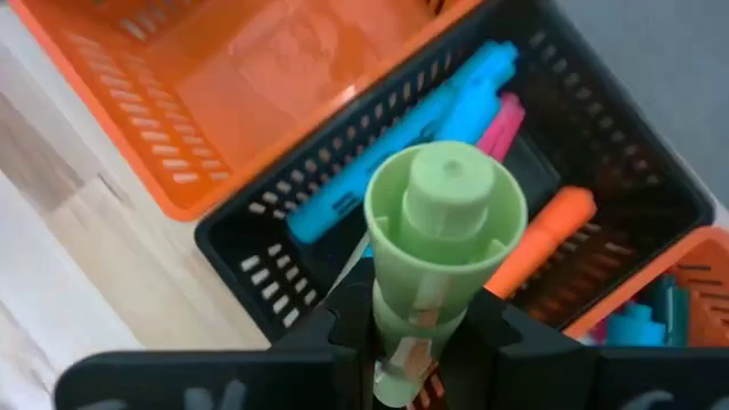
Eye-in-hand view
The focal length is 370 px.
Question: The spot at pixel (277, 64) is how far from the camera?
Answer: It's roughly 18.5 cm from the lens.

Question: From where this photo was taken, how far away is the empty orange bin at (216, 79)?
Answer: That's 18.6 cm.

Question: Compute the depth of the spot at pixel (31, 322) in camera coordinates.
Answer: That's 19.2 cm.

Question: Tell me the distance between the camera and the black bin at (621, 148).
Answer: Looks like 14.2 cm.

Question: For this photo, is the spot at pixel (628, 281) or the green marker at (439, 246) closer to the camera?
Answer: The green marker at (439, 246) sits closer.

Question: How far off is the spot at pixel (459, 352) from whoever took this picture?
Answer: Roughly 7.5 cm.

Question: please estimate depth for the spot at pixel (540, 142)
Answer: Depth: 17.7 cm.

